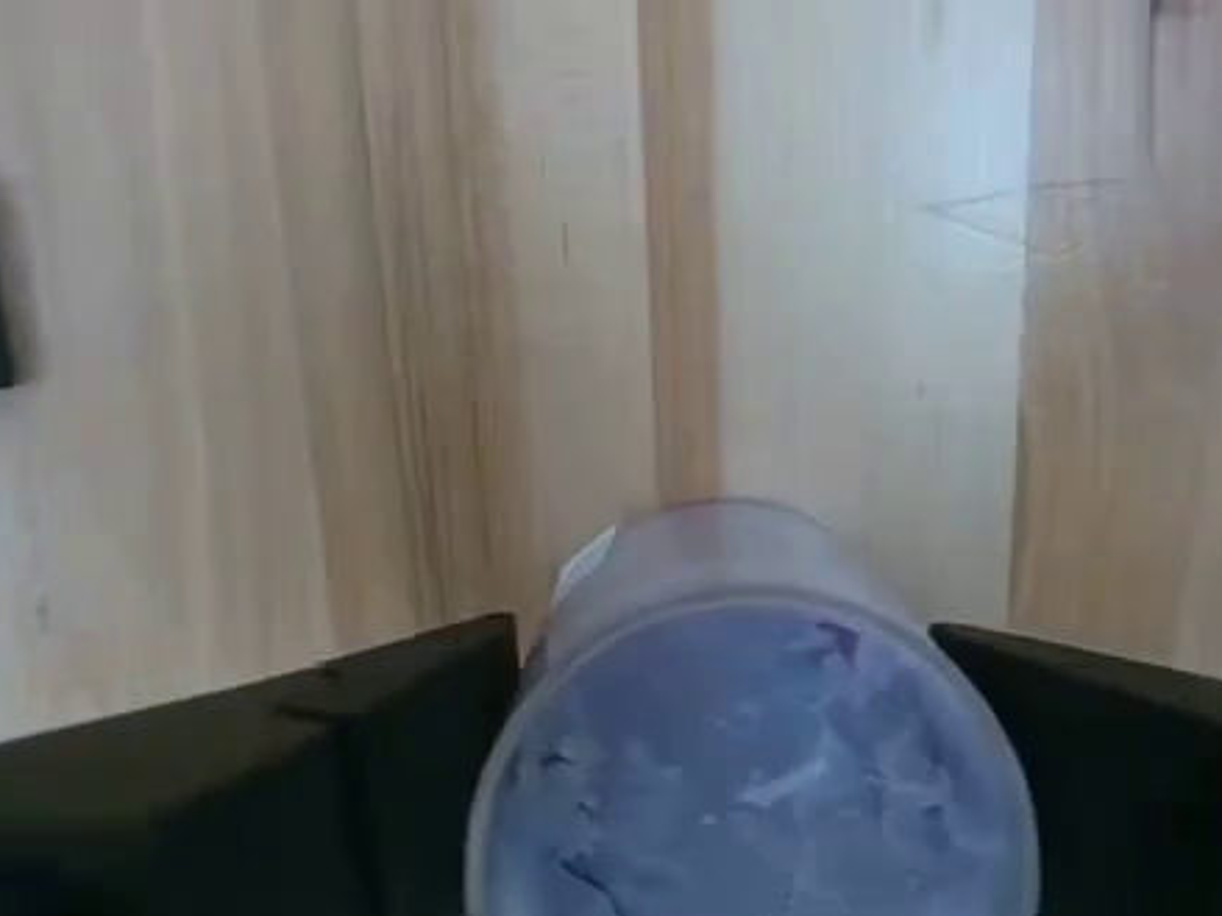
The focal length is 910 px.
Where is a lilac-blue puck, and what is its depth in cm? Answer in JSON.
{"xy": [752, 767], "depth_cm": 7.8}
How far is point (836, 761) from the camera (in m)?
0.077
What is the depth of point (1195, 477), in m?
0.108
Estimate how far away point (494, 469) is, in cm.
11.2
